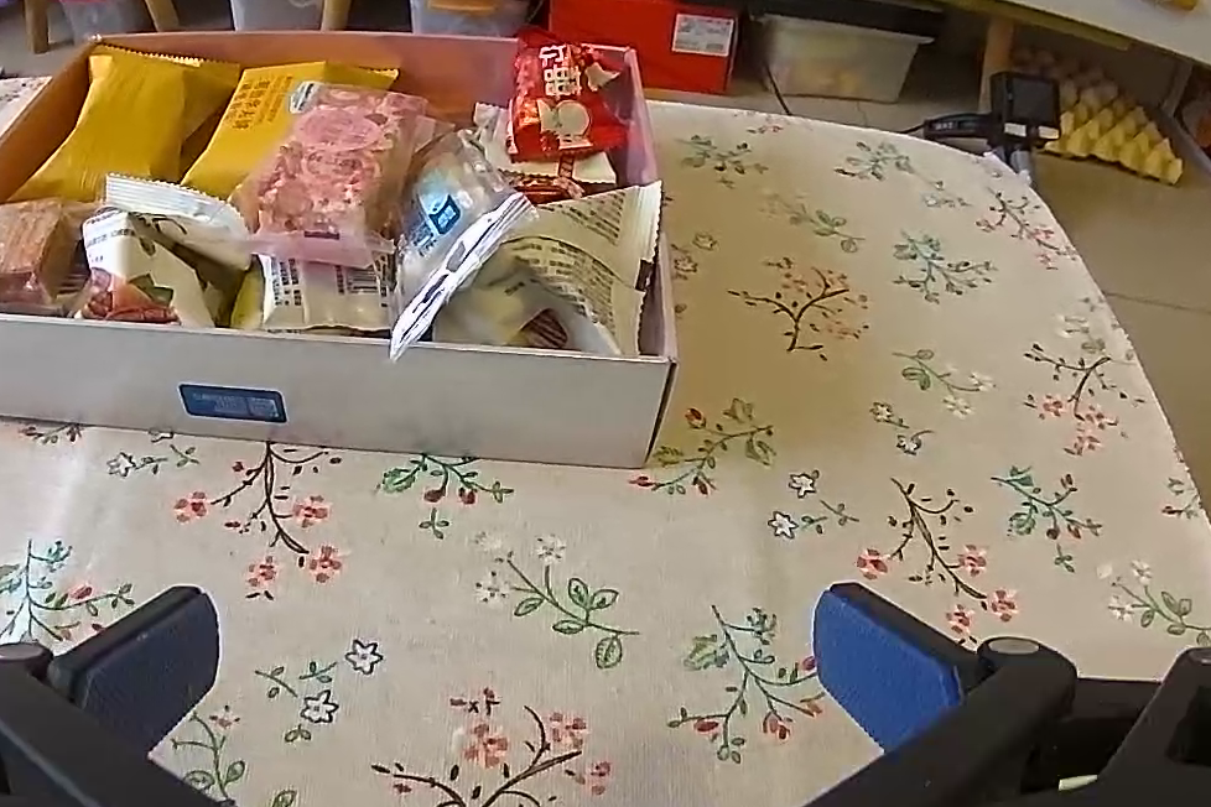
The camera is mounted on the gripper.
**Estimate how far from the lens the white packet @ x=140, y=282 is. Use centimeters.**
25.9 centimeters

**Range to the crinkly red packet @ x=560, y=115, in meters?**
0.344 meters

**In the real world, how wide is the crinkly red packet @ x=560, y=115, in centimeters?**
3.7 centimeters

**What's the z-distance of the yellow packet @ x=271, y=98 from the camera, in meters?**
0.333 meters

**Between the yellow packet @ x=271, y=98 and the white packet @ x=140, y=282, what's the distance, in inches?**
4.3 inches

